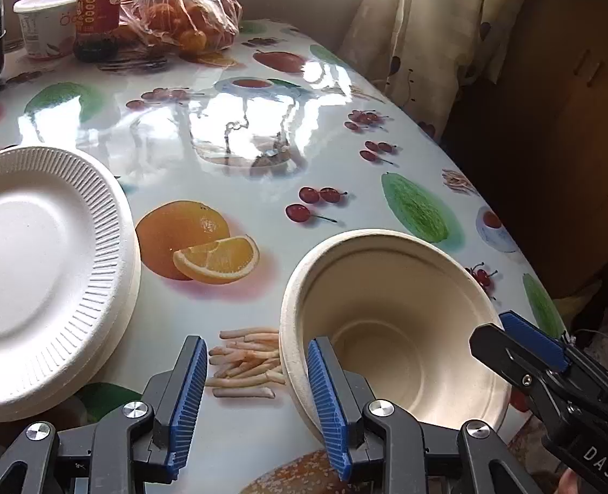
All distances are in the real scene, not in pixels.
Q1. The spot at (223, 211) is how far from the spot at (265, 249)? Reply in plain English.
A1. The distance is about 4.2 cm.

Q2. What's the camera depth reading for the spot at (437, 58)? Reply in plain English.
A2. Close to 54.3 cm.

Q3. In the actual world, the spot at (278, 195) is how far from the spot at (437, 58)? Reply in plain English.
A3. Around 52.3 cm.

